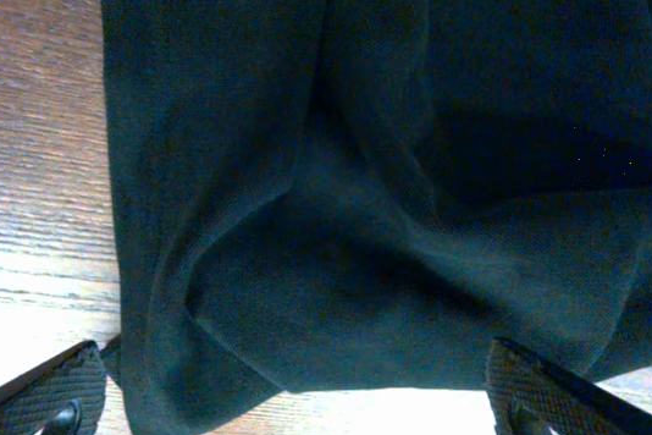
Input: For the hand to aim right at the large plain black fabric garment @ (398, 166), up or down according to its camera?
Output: up
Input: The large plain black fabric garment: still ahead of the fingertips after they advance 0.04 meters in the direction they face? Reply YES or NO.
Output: YES.
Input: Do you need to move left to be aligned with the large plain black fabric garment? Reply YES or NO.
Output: NO.
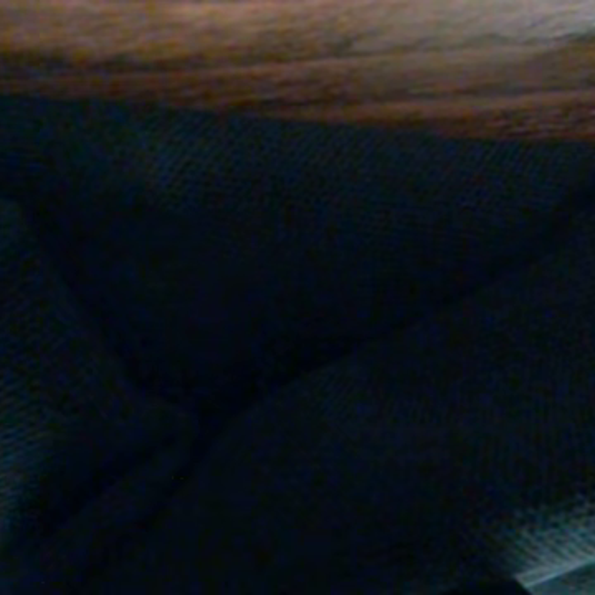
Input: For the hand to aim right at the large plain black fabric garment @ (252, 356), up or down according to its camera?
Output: up
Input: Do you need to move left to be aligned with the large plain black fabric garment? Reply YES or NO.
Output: YES.
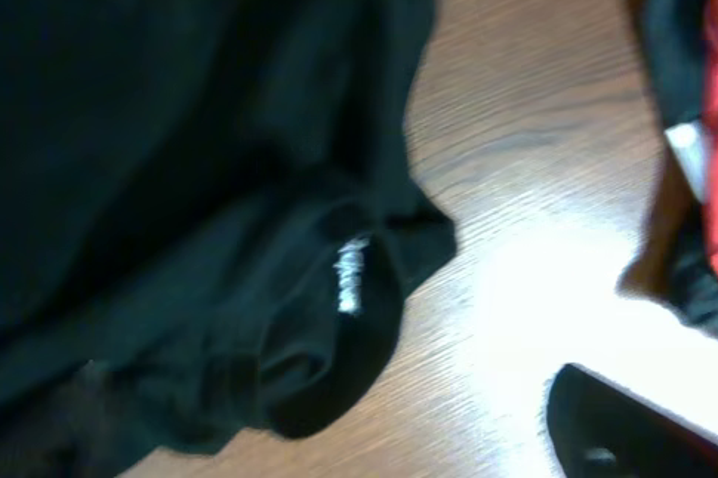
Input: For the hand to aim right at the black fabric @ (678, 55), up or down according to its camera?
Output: up
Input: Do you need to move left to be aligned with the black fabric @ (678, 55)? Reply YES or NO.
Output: NO.
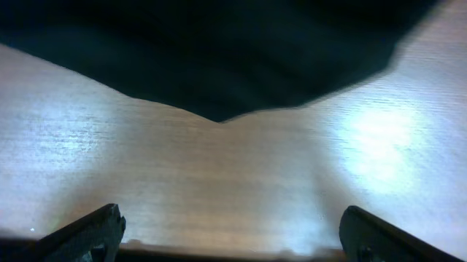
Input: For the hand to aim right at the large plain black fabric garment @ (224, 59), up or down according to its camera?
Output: up
